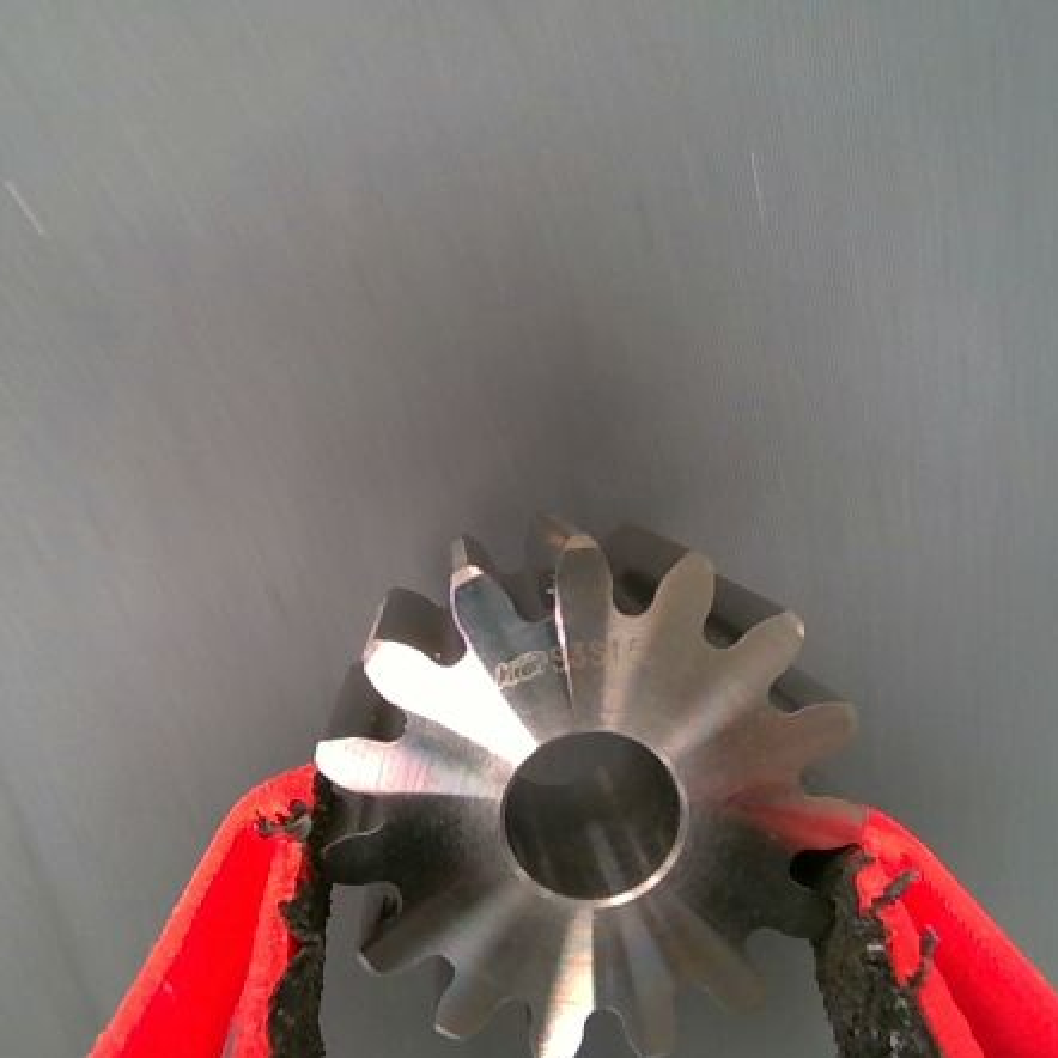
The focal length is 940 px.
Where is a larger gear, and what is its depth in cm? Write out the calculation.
Position in the image: (585, 803)
Edge pixels: (342, 702), (797, 884)
Apparent size = √((797 - 342)² + (884 - 702)²) = 490 px
True size ≈ 4.4 cm
Distance = focal length × true size / apparent size = 940 × 4.4 / 490 = 8.4 cm
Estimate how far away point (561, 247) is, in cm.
13.5
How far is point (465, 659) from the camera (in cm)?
8.0
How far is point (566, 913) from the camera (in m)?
0.08
